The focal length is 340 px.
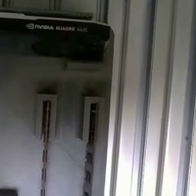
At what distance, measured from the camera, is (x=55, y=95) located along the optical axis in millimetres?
252

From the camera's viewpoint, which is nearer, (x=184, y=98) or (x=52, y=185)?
(x=52, y=185)

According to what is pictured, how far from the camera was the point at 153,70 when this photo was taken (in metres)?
0.29

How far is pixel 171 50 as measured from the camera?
29.1 centimetres

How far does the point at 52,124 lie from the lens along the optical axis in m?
0.26

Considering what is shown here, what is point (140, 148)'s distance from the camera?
28.9 cm

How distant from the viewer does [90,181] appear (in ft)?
0.88

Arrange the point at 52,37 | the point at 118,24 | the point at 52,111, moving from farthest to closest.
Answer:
the point at 118,24 → the point at 52,111 → the point at 52,37

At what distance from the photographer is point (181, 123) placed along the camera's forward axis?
0.964 feet

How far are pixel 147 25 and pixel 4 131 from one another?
145mm

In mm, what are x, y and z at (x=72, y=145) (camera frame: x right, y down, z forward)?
(-21, 39, 275)

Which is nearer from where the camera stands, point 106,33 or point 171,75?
point 106,33

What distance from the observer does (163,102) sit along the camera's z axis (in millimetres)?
291

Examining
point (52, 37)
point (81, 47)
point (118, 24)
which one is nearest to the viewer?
point (52, 37)

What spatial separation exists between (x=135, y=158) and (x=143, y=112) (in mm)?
39

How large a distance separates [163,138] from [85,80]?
0.271 feet

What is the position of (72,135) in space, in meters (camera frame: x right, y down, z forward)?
(-0.021, 0.031, 0.275)

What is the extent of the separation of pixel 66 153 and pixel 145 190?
75mm

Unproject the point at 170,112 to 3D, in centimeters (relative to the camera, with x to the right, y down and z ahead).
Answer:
(6.0, 1.3, 29.2)

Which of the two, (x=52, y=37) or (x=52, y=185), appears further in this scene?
(x=52, y=185)

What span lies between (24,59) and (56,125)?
59 mm

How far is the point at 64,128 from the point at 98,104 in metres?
0.04

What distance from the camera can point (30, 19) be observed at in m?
0.20
